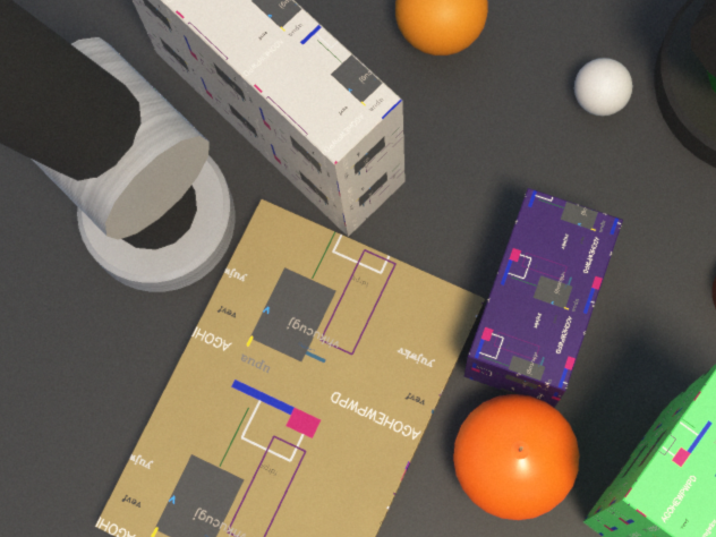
What distance separates the spot at pixel (599, 224) from the box at (282, 87)? Answer in a sentence.
Answer:
The actual distance between the spot at pixel (599, 224) and the box at (282, 87) is close to 8.7 in.
Distance from camera to the box at (282, 87): does it exceed 70 in? Reply YES or NO.
Answer:
NO
What's the range from the camera to the spot at pixel (646, 347)? Answer in a sentence.
Answer:
The camera is separated from the spot at pixel (646, 347) by 36.4 in.
Quick one: depth of the ball at (603, 86)? Answer in a sentence.
Answer:
Measured from the camera, the ball at (603, 86) is 36.7 in away.
